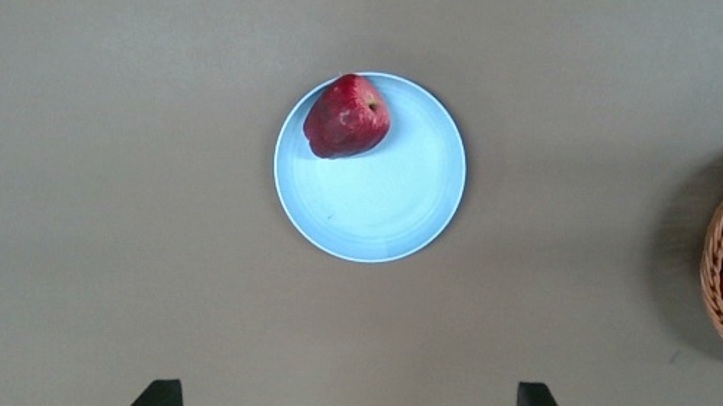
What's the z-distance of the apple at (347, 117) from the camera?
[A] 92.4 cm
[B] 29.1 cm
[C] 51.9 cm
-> [C]
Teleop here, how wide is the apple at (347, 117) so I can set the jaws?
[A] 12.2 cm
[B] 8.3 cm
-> [B]
